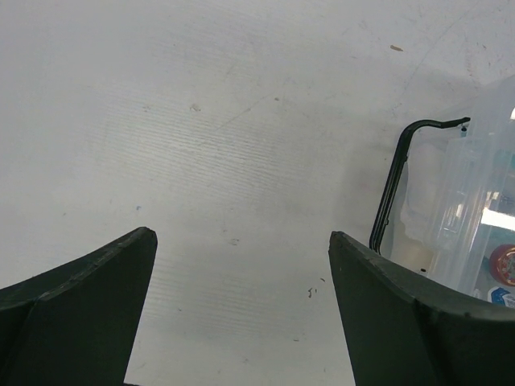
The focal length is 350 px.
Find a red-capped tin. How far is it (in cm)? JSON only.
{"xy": [511, 260], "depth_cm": 21.3}
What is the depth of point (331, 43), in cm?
31.3
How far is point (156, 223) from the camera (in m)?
0.296
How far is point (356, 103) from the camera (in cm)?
31.6
